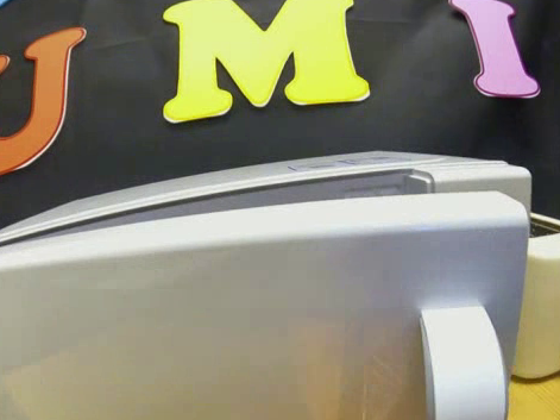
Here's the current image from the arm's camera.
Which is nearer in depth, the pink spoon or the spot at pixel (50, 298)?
Not visible
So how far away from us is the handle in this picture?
83 mm
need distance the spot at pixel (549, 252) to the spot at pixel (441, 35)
585 mm
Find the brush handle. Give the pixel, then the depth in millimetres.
Not in view
